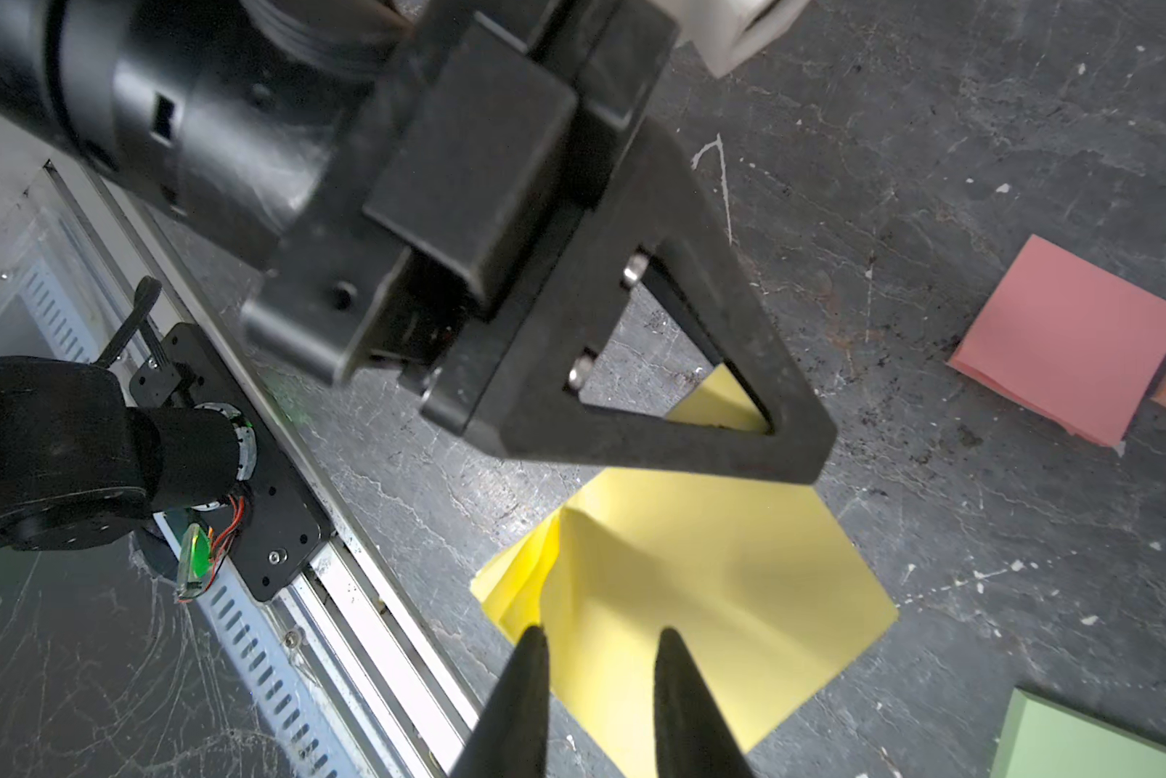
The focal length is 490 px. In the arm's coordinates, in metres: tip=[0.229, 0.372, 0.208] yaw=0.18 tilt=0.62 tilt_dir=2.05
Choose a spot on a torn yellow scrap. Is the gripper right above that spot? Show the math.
Torn yellow scrap: pixel (730, 561)
Where the gripper would land: (678, 509)
Offset right in the image ~ 0.024 m
Offset up in the image ~ 0.010 m, after correcting for the viewing angle (in raw pixels, the point is below the landing spot)
Image right, in the arm's axes = (cos(yaw), sin(yaw)) = (cos(0.18), sin(0.18)) = (0.984, 0.179)
Image up, in the arm's axes = (-sin(yaw), cos(yaw)) = (-0.179, 0.984)
Move = offset right * image right + offset up * image up = 0.024 * (0.984, 0.179) + 0.010 * (-0.179, 0.984) = (0.022, 0.014) m
Target = tip + move = (0.229, 0.372) + (0.022, 0.014) = (0.251, 0.386) m
Length of the move = sqrt(0.022**2 + 0.014**2) = 0.026 m
Lined up (within 0.02 m)? 0.026 >= 0.02, so no
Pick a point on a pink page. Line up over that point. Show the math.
Pink page: pixel (1069, 338)
Where the gripper would land: (678, 509)
Offset right in the image ~ 0.199 m
Offset up in the image ~ 0.088 m
Image right, in the arm's axes = (cos(yaw), sin(yaw)) = (cos(0.18), sin(0.18)) = (0.984, 0.179)
Image up, in the arm's axes = (-sin(yaw), cos(yaw)) = (-0.179, 0.984)
Move = offset right * image right + offset up * image up = 0.199 * (0.984, 0.179) + 0.088 * (-0.179, 0.984) = (0.180, 0.122) m
Target = tip + move = (0.229, 0.372) + (0.180, 0.122) = (0.409, 0.494) m
Length of the move = sqrt(0.180**2 + 0.122**2) = 0.217 m
Lined up before moving (within 0.02 m)? 0.217 >= 0.02, so no
